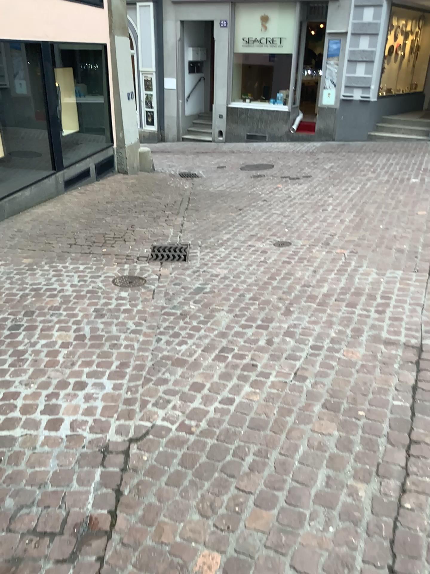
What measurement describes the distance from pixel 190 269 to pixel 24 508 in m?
2.71

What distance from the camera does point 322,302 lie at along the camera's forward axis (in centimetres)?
353

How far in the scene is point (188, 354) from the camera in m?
2.93

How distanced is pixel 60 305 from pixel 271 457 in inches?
82.8

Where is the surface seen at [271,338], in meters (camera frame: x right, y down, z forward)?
(0.37, 0.37, 3.07)

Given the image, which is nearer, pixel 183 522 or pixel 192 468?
pixel 183 522

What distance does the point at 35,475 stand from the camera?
2.02 metres

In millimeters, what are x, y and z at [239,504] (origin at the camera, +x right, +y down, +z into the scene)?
(99, 868, 1852)

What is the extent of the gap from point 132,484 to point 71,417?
56 cm

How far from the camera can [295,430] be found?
2234mm

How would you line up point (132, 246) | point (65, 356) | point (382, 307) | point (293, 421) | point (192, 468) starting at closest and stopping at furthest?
point (192, 468)
point (293, 421)
point (65, 356)
point (382, 307)
point (132, 246)

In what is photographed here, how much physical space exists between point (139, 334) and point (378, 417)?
1589mm

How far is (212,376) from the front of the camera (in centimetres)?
269

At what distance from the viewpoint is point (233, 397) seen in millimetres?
2506

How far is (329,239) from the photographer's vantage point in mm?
4926

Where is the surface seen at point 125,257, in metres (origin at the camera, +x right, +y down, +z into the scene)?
(-0.85, -0.22, 4.57)

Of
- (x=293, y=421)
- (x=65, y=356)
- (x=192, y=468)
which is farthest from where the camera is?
(x=65, y=356)

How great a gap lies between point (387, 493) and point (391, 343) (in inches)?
48.0

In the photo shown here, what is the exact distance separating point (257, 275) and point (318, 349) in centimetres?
132

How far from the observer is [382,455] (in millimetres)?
2061

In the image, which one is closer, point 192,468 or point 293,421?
point 192,468

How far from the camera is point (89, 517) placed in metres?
1.83

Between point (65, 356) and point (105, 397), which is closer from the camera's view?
point (105, 397)
